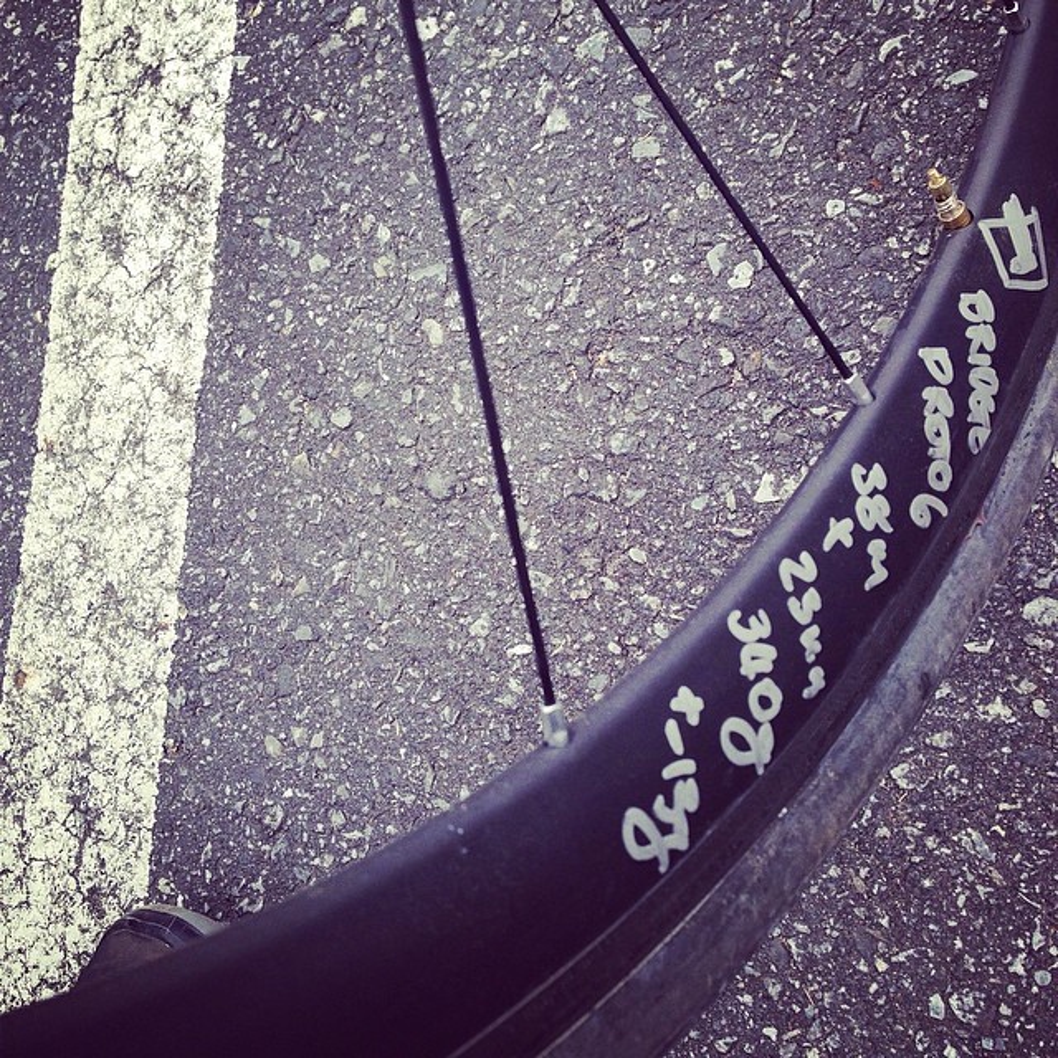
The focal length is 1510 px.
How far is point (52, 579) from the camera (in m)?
1.090
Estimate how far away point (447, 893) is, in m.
0.413
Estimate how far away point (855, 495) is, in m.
0.456
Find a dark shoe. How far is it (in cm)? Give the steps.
Location: (144, 939)
Endpoints: (78, 977), (204, 915)
Size in the image = sqrt((204 - 78)^2 + (977 - 915)^2) = 140 px
Real size ≈ 8.5 cm
Distance from the camera = focal length * real size / size in the image = 1510 * 8.5 / 140 = 91.7 cm
